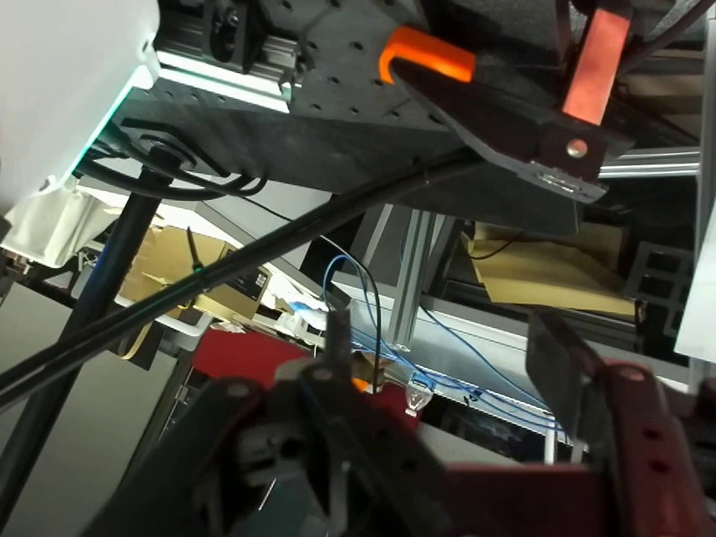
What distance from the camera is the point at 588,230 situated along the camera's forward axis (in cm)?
159.3

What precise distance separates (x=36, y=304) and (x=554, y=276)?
2874 mm

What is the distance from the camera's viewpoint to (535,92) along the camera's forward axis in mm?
233

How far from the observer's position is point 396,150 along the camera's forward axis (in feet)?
1.164

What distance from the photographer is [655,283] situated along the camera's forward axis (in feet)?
5.002

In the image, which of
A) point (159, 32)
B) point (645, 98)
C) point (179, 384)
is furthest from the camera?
point (179, 384)

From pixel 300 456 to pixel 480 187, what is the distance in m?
0.271

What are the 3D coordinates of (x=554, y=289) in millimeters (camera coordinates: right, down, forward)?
(591, 64, 1679)

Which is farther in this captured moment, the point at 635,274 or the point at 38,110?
the point at 635,274

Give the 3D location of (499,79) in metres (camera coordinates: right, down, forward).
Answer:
(0.059, -0.079, 0.232)

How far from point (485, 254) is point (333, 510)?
1715mm

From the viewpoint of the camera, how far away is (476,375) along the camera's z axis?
1.250 m

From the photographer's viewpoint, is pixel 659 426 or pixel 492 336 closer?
pixel 659 426

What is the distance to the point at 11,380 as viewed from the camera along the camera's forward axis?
0.221 m

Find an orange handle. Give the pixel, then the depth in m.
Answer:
(429, 55), 0.219 m

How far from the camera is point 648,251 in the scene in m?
1.530

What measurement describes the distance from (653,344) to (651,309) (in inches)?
3.77

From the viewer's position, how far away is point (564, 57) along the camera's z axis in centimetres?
22.9
